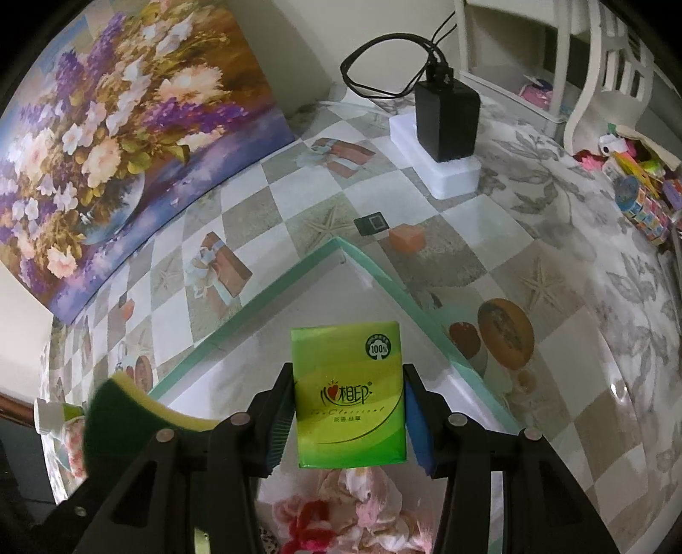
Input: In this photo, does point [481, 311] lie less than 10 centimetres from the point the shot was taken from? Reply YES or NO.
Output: NO
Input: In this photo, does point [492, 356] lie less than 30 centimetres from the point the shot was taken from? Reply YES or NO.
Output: YES
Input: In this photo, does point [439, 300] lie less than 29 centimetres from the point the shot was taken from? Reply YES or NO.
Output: YES
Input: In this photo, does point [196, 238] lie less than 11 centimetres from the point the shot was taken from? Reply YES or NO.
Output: NO
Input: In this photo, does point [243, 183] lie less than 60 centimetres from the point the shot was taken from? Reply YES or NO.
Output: YES
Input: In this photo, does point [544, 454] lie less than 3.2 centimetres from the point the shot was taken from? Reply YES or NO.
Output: NO
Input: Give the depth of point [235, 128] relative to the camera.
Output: about 25.0 centimetres
